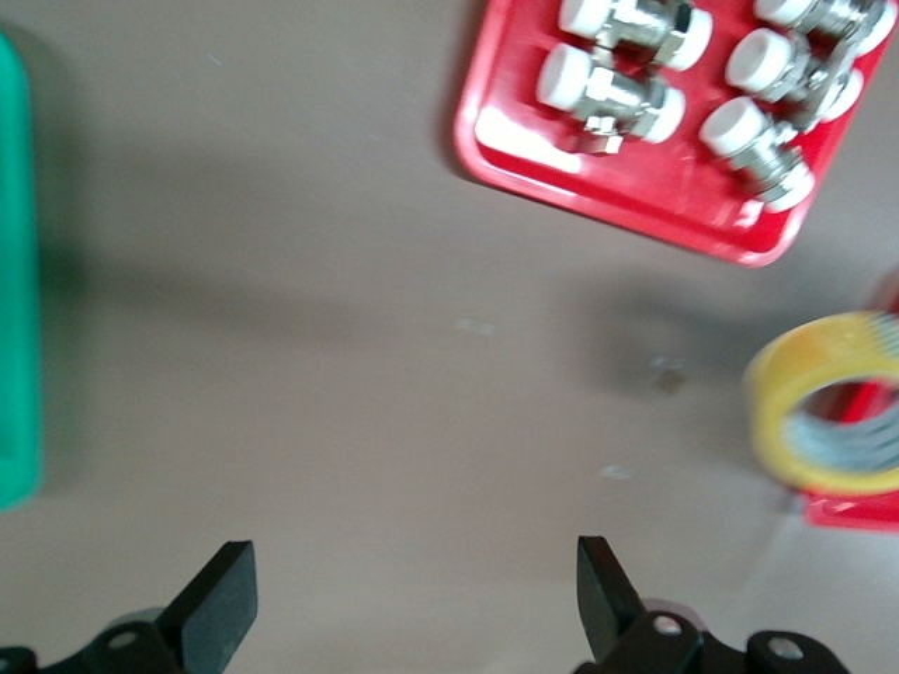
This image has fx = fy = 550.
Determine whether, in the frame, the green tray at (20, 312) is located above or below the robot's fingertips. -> Above.
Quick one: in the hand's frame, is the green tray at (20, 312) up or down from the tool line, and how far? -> Up 2.6in.
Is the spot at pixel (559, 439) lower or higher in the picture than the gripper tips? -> Higher.
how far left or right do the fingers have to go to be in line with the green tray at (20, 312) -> Left 10.6in.
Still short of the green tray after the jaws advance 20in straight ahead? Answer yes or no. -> No.
